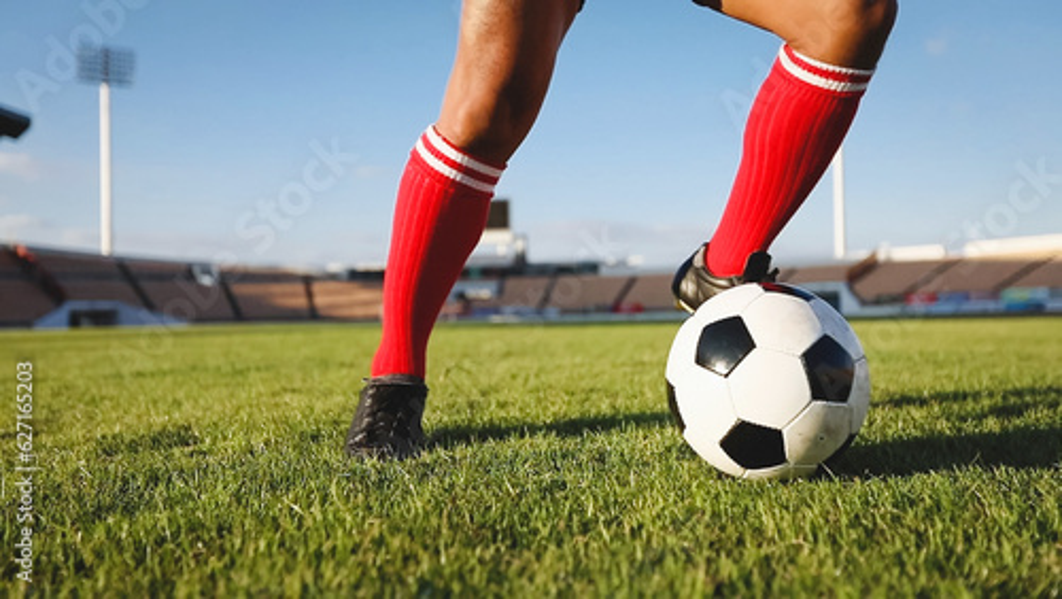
In terms of depth, which comes first from the camera: the soccer ball seen at (767,381) or the black football boot seen at (710,283)?
the soccer ball
Give your best guess for how wide the red sock seen at (430,245) is.
9.1 cm
For a two-finger grasp, how wide is the soccer ball seen at (767,381)?
21.0 cm
What is the distance between the camera and the red sock seen at (430,245)?
109.4 cm
